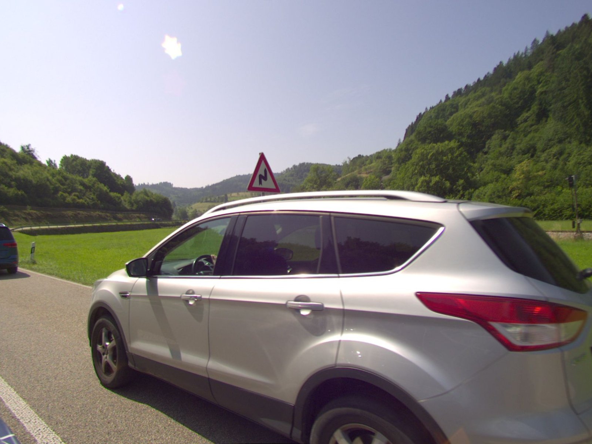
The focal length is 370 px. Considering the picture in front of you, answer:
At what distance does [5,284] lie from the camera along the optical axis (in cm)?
942

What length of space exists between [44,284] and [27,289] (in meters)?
0.86

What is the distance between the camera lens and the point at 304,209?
2.27 m

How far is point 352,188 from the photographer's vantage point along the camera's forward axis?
2135mm

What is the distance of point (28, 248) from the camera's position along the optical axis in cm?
1043

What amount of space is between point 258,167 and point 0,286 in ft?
25.7

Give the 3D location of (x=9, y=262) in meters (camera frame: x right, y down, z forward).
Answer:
(-8.11, 1.11, 9.93)

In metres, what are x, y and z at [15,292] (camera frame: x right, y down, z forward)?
(-6.67, 1.62, 8.36)

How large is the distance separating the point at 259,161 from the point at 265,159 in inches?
6.4

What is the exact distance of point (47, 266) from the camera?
1436 centimetres

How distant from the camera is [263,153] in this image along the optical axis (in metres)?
6.85

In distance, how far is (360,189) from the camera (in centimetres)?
210

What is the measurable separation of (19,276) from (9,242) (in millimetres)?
1246

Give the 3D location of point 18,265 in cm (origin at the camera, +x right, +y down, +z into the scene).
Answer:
(-793, 119, 1005)

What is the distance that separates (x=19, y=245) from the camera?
1014cm

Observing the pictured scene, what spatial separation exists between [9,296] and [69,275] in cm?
357

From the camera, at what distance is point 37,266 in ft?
44.5
